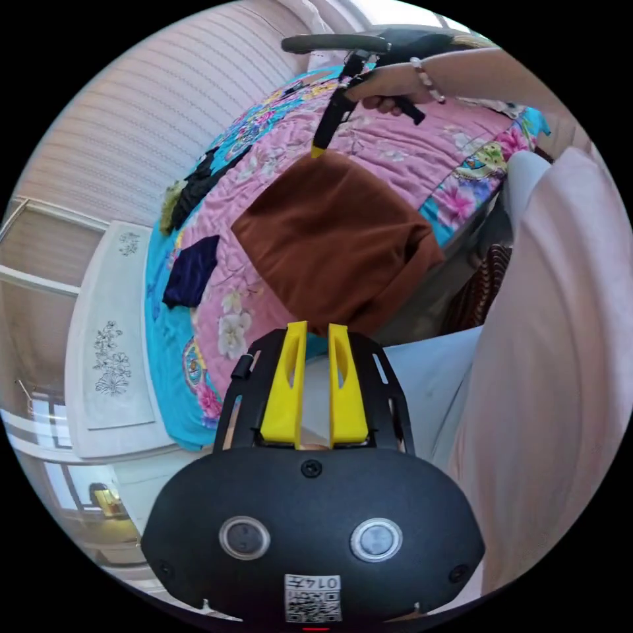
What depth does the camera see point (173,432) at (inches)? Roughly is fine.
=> From the lens, point (173,432) is about 23 inches away.
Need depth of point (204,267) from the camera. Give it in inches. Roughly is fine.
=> Looking through the camera, point (204,267) is about 21 inches away.
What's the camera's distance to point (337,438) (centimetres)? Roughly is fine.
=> Point (337,438) appears at a camera distance of 6 centimetres.
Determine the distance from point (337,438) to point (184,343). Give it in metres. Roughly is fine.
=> The vector from point (337,438) to point (184,343) has a length of 0.73 metres.
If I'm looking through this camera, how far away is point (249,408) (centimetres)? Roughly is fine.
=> From the viewpoint of this photo, point (249,408) is 7 centimetres away.
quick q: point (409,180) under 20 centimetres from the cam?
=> nope
